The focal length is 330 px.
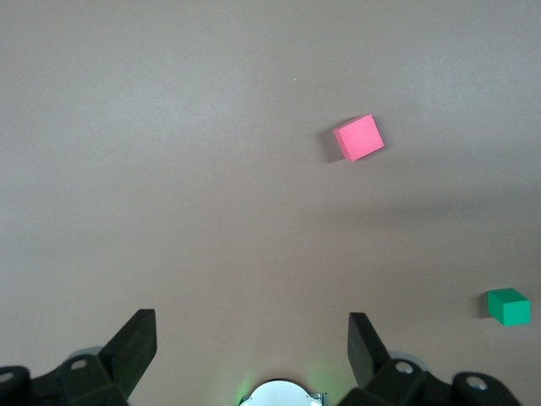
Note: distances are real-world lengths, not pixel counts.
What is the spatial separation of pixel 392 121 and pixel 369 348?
0.550 m

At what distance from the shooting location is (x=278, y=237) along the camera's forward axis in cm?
65.3

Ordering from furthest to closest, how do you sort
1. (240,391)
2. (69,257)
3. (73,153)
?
(240,391)
(69,257)
(73,153)

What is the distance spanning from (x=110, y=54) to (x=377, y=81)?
481 mm

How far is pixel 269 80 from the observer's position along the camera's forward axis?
586mm

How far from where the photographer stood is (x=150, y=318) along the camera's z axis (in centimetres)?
14.7

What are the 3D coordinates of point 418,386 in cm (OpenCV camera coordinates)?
(4.3, 5.3, 9.7)

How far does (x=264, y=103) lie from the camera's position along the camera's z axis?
0.595m

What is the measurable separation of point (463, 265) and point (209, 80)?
61.0cm

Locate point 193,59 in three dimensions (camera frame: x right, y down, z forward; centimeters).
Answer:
(-14.1, -26.2, 58.1)

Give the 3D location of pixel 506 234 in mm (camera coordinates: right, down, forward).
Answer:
(458, 55, 637)

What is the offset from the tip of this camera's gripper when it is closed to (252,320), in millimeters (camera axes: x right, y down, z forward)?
(-34, 179, 533)

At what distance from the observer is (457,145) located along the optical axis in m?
0.601

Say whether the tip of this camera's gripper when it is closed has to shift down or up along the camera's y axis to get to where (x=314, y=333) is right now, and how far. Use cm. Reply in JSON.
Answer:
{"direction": "down", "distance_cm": 21.0}

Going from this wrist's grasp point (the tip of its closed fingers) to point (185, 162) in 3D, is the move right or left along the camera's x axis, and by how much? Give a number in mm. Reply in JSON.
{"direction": "left", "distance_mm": 157}

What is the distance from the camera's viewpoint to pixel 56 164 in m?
0.633

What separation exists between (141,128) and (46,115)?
18.3cm

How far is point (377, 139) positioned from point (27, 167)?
66.3 centimetres

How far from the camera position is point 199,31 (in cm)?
57.0

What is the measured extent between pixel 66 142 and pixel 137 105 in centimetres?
16.0

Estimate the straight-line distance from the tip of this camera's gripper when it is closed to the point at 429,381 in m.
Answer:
0.086

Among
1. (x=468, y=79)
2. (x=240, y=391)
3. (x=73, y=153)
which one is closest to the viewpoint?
(x=468, y=79)

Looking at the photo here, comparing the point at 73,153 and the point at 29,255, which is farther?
the point at 29,255

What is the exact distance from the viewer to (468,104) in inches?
22.99

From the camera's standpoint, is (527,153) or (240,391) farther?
(240,391)

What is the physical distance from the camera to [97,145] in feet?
2.042
